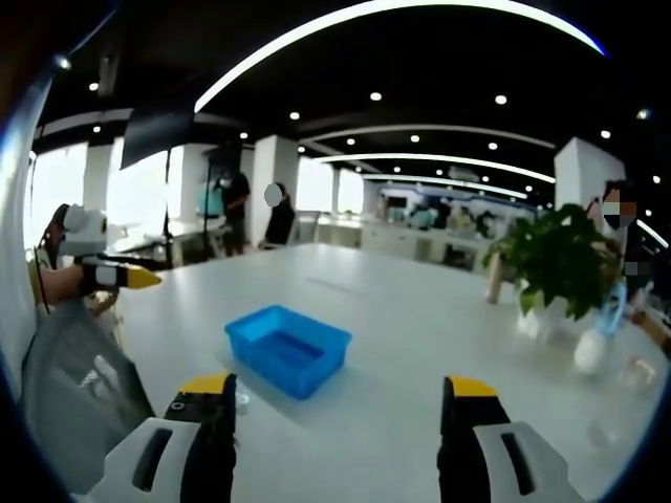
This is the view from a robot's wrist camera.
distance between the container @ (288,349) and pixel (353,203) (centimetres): 515.0
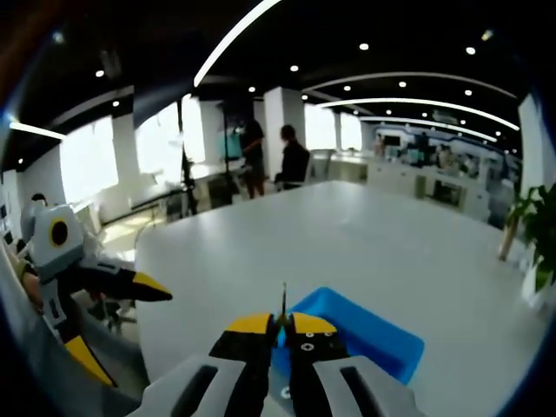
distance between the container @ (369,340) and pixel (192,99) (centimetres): 461.2
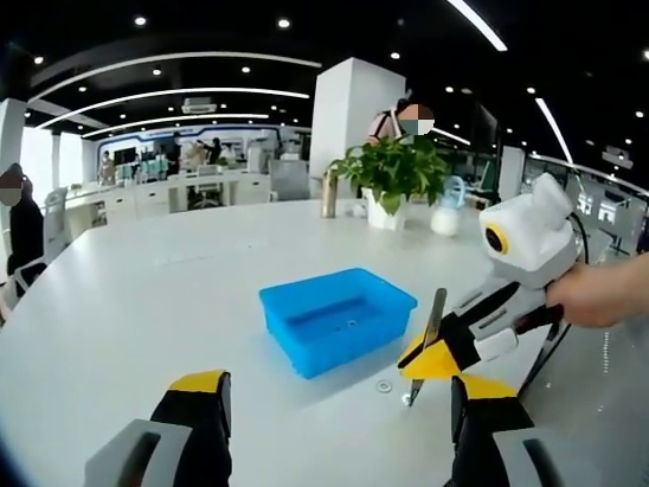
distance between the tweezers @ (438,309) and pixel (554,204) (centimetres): 12.5
